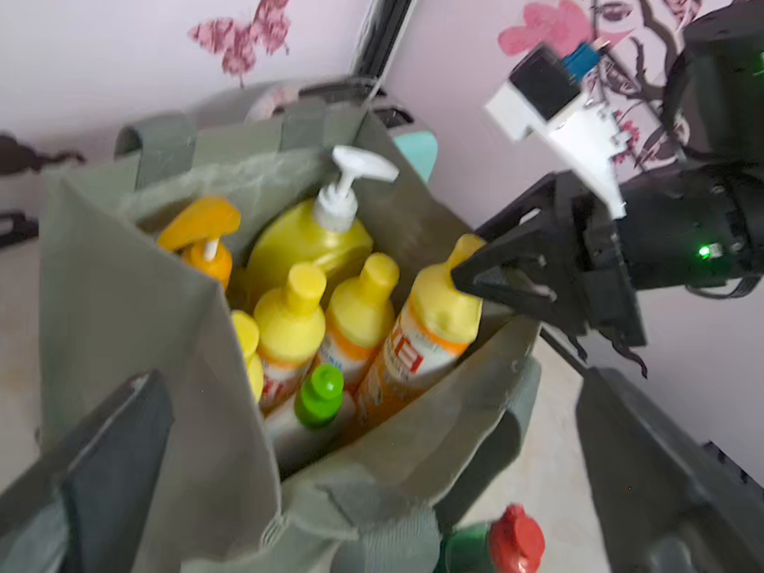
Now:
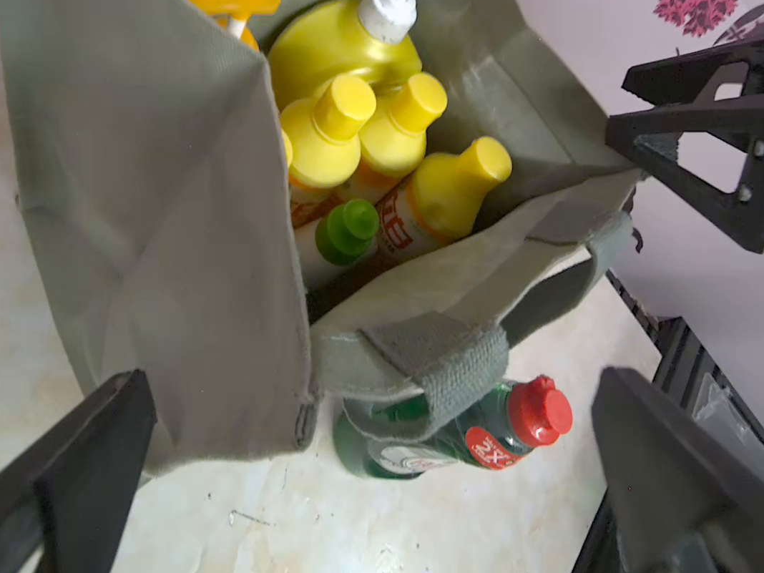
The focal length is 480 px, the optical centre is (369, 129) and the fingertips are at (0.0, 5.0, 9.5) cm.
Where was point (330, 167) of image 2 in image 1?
[300, 342]
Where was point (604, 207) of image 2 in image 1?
[514, 367]
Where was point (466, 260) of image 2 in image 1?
[419, 430]
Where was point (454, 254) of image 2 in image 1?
[412, 420]
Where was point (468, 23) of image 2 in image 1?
[398, 203]
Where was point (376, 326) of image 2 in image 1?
[339, 488]
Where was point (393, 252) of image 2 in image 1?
[367, 412]
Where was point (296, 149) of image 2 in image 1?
[266, 333]
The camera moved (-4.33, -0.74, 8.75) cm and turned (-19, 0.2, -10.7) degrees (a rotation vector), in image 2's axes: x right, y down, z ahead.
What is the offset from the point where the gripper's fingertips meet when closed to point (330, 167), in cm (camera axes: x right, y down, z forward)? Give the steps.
Match in image 1: (300, 342)
Lens distortion: small
Without the rotation = (300, 342) rotated by (19, -0.2, 10.7) degrees = (283, 156)
Disparity in x = 283 - 330 = -47 px
Pixels from centre = 283 - 369 = -86 px
Depth = (focal length * move right - pixels from centre * move ahead) / disparity = (480 * (-4.33) - (-86) * 8.75) / (-47) = (-2078.4 - (-752.5)) / (-47) = -1325.9 / (-47) = 28.2 cm
Right of the camera = (x - centre x) * depth / focal length = (330 - 369) * 28.2 / 480 = -2.3 cm
Down from the camera = (y - centre y) * depth / focal length = (167 - 129) * 28.2 / 480 = 2.2 cm
Offset = (right, down, depth) - fingertips = (-2.3, 2.2, 28.2) - (0.0, 5.0, 9.5) = (-2.3, -2.8, 18.7) cm
Between the fingers? no
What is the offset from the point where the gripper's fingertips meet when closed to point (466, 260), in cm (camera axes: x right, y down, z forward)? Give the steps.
Match in image 1: (419, 430)
Lens distortion: small
Without the rotation = (419, 430) rotated by (19, -0.2, 10.7) degrees = (375, 244)
Disparity in x = 375 - 466 = -91 px
Pixels from centre = 375 - 369 = 6 px
Depth = (focal length * move right - pixels from centre * move ahead) / disparity = (480 * (-4.33) - 6 * 8.75) / (-91) = (-2078.4 - 52.5) / (-91) = -2130.9 / (-91) = 23.4 cm
Right of the camera ≈ 4.7 cm
Down from the camera ≈ 6.0 cm
Offset = (right, down, depth) - fingertips = (4.7, 6.0, 23.4) - (0.0, 5.0, 9.5) = (4.7, 1.0, 13.9) cm
Between the fingers? no
